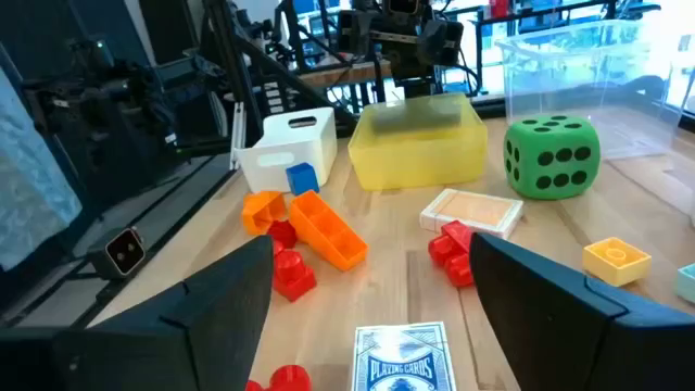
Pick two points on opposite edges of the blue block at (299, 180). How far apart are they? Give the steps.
Actual span ≈ 3.6 cm
Edge pixels: (288, 183), (315, 176)
Span in pixels = √((315 - 288)² + (183 - 176)²) = 28 px
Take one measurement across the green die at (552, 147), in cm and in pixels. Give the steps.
Actual span ≈ 9.5 cm
Edge pixels: (552, 116), (552, 199)
Span in pixels = 199 - 116 = 83 px
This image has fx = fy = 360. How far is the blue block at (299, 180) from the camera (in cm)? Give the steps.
Distance = focal length · actual span / span in pixels = 360 · 3.6 / 28 = 46.3 cm
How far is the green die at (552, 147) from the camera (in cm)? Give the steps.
Distance = focal length · actual span / span in pixels = 360 · 9.5 / 83 = 41.2 cm
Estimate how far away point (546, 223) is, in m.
0.369
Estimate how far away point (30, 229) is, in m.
2.022
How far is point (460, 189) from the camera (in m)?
0.469
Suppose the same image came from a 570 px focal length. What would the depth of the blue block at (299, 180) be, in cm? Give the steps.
Distance = focal length · actual span / span in pixels = 570 · 3.6 / 28 = 73.3 cm
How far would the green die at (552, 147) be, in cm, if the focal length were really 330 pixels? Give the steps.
Distance = focal length · actual span / span in pixels = 330 · 9.5 / 83 = 37.8 cm
